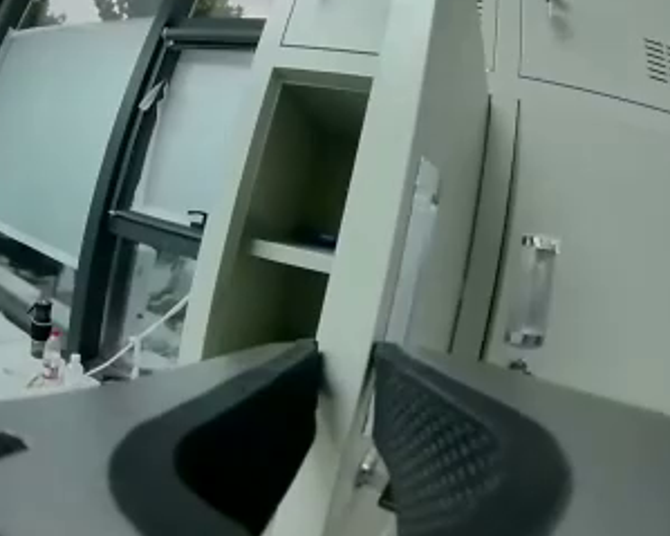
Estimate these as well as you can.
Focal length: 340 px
camera distance difference the spot at pixel [57, 16] vs the spot at pixel [155, 54]: 242 millimeters.
the spot at pixel [601, 285] observed depth: 305 millimeters.
distance camera to the spot at pixel [355, 115]: 484 millimeters.
the spot at pixel [402, 66] depth from viewpoint: 109 millimeters.
measured distance the spot at pixel [196, 57] to the spot at pixel [402, 66]: 1490 millimeters.
the spot at pixel [245, 41] depth: 1090 millimeters.
